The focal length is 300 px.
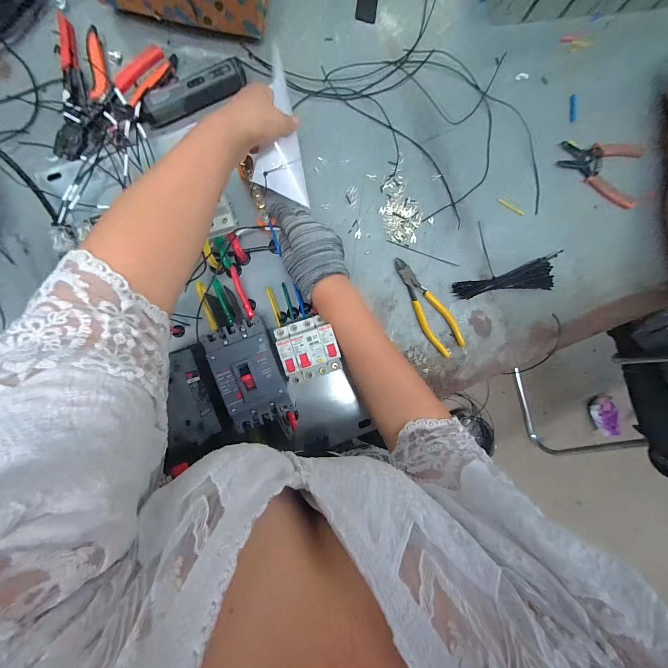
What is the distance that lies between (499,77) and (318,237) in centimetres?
44.3

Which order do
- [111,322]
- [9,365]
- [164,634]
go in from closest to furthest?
[164,634] < [9,365] < [111,322]

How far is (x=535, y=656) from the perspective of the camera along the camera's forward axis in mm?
142

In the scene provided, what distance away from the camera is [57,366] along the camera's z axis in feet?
0.550

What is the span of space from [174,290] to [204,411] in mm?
146

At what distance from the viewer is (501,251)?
48.2cm

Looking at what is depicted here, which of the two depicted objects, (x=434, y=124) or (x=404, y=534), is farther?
(x=434, y=124)

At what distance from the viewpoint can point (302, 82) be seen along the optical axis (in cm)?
45.4

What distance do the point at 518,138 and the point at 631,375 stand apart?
2.289 feet

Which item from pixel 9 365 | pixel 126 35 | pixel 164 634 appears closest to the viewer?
pixel 164 634

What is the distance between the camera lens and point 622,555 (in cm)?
108.8

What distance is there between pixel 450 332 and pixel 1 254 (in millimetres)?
652

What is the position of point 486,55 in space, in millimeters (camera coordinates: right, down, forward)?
(251, -459, 488)

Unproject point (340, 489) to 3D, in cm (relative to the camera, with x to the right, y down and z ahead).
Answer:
(0.5, 11.8, 22.4)

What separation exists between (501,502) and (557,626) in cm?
6.8

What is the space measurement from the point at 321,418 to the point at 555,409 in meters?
1.226

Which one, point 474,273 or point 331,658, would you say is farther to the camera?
point 474,273

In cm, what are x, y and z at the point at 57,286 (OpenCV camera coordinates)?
(-18.2, -3.1, 19.6)

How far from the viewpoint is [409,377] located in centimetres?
35.1

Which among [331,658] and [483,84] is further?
[483,84]

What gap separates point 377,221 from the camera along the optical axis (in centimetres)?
46.3

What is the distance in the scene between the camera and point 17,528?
11.8 cm

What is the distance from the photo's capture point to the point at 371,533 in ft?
0.633
